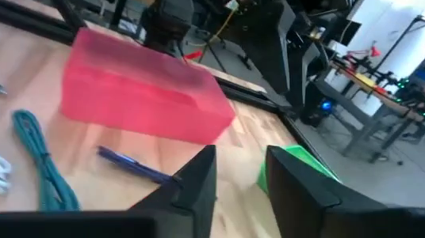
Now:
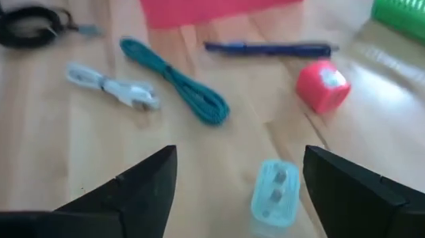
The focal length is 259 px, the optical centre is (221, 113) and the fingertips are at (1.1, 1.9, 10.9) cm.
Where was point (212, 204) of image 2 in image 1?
out of view
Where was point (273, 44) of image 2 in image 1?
[161, 172]
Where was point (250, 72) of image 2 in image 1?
[127, 190]
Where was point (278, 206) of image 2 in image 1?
out of view
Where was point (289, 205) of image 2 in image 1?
out of view
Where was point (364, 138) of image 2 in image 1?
out of view
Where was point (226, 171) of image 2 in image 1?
out of view
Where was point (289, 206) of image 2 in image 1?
out of view
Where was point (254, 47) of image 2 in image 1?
[143, 167]
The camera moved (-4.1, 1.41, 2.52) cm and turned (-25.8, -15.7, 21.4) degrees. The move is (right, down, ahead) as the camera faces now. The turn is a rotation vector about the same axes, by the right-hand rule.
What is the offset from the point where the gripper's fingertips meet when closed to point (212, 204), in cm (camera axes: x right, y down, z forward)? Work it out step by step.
Match in image 1: out of view, so can't triangulate
Depth ≈ 20.5 cm
Right of the camera = (x - centre x) * depth / focal length = (212 - 221) * 20.5 / 259 = -0.7 cm
Down from the camera = (y - centre y) * depth / focal length = (204 - 113) * 20.5 / 259 = 7.2 cm
Offset = (right, down, depth) - fingertips = (-0.7, 7.2, 20.5) - (1.1, 1.9, 10.9) = (-1.8, 5.3, 9.6) cm
Between the fingers? no
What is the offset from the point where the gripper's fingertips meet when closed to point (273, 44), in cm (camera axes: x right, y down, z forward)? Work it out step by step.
Match in image 1: (161, 172)
Lens distortion: small
Without the rotation = (161, 172) rotated by (25.8, 15.7, -21.4) degrees = (236, 60)
Shift in x = 236 - 273 = -37 px
Pixels from centre = 236 - 221 = 15 px
Depth = (focal length * move right - pixels from centre * move ahead) / shift = (259 * (-4.1) - 15 * 2.52) / (-37) = (-1061.9 - 37.8) / (-37) = -1099.7 / (-37) = 29.7 cm
Right of the camera = (x - centre x) * depth / focal length = (273 - 221) * 29.7 / 259 = 6.0 cm
Down from the camera = (y - centre y) * depth / focal length = (44 - 113) * 29.7 / 259 = -7.9 cm
Offset = (right, down, depth) - fingertips = (6.0, -7.9, 29.7) - (1.1, 1.9, 10.9) = (4.9, -9.8, 18.8) cm
Between the fingers? no
